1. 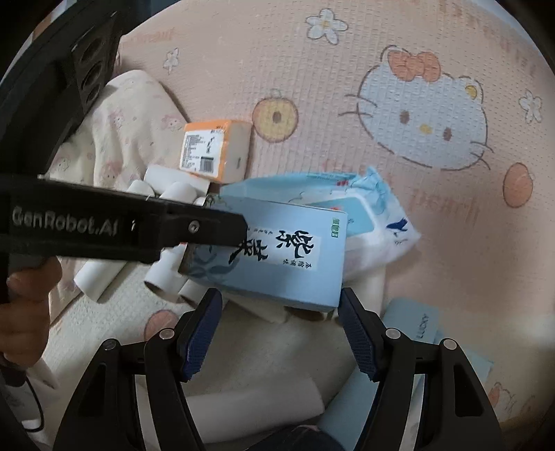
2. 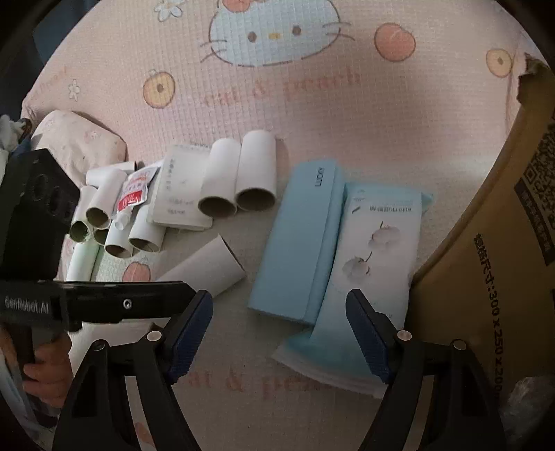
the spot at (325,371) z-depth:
125 millimetres
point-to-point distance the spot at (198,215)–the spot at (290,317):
141 millimetres
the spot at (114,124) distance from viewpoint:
190 millimetres
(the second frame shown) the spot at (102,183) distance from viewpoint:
200 millimetres
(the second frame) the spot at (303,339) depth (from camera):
137 millimetres
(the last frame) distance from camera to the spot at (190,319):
80 millimetres
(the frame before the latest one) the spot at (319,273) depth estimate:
107 millimetres
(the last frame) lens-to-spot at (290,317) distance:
139 millimetres
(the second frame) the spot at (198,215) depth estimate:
214 millimetres
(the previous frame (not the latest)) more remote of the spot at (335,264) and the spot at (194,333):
The spot at (335,264)
